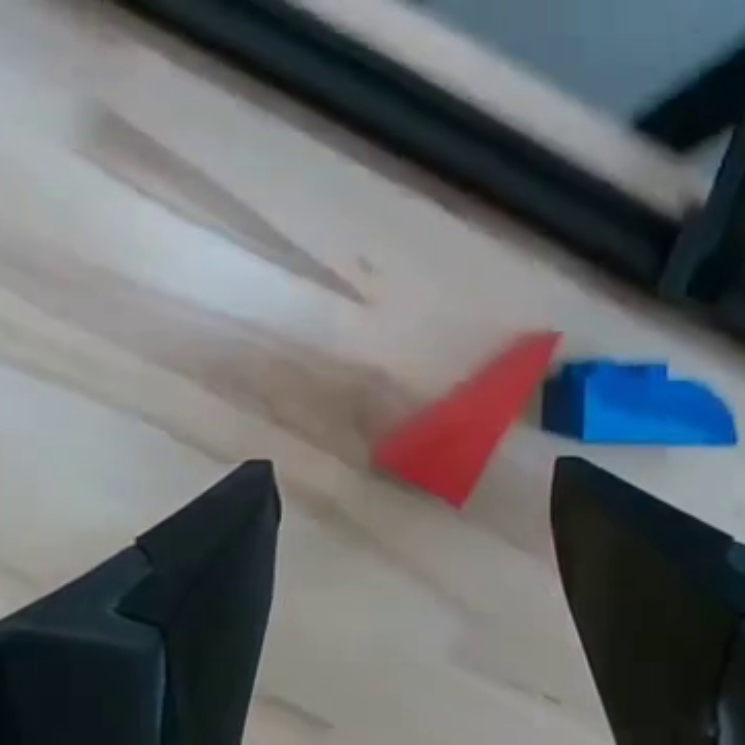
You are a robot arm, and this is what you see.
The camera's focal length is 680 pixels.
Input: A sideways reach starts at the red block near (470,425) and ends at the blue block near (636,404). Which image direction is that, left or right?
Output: right
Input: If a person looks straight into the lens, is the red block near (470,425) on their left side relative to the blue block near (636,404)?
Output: no
